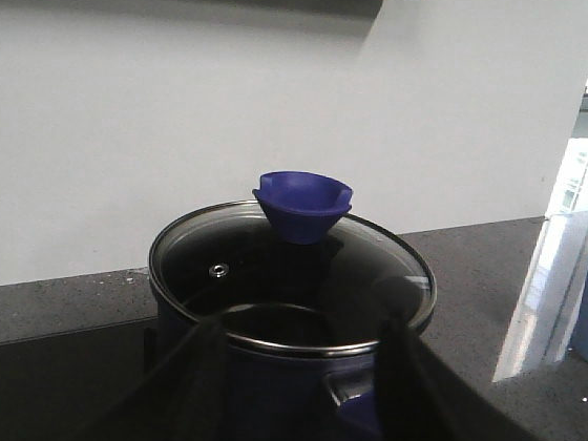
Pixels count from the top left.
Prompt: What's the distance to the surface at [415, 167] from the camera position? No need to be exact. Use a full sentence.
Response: Looking through the camera, the surface at [415, 167] is about 65 cm away.

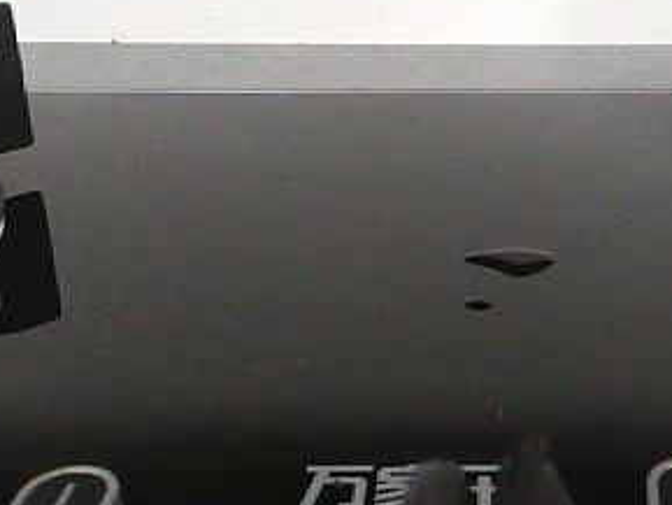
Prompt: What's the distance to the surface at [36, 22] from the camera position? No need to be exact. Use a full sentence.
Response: Looking through the camera, the surface at [36, 22] is about 59 cm away.

